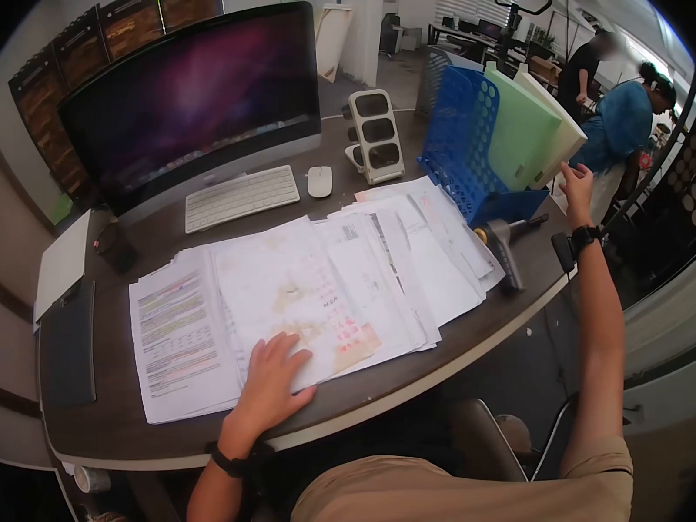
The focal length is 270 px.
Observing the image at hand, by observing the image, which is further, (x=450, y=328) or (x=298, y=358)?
(x=450, y=328)

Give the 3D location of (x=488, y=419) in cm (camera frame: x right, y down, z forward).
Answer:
(32.6, 35.9, 46.9)

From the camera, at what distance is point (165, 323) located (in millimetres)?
399

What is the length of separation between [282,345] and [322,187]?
0.37 metres

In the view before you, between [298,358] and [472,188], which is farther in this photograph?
[472,188]

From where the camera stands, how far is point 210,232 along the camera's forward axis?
54.2 cm

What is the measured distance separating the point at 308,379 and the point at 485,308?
36.2cm

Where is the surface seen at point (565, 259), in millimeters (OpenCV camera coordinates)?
(392, -9, 362)

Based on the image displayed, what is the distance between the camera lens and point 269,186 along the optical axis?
23.91 inches

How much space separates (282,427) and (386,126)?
67.1cm

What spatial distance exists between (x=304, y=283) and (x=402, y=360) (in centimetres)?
21.9

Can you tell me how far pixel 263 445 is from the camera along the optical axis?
325mm

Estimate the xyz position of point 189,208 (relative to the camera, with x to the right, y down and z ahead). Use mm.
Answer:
(-395, -137, 573)

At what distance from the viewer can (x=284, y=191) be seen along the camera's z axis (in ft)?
1.98

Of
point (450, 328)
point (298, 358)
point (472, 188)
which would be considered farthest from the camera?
point (472, 188)

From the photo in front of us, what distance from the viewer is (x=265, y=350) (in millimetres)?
382

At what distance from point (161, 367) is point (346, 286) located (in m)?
0.38

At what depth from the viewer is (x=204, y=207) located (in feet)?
1.89

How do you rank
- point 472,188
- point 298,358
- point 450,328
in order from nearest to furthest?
point 298,358 → point 450,328 → point 472,188

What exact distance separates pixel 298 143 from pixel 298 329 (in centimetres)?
41.3

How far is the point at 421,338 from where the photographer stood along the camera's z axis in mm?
430

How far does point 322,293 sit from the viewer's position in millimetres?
470
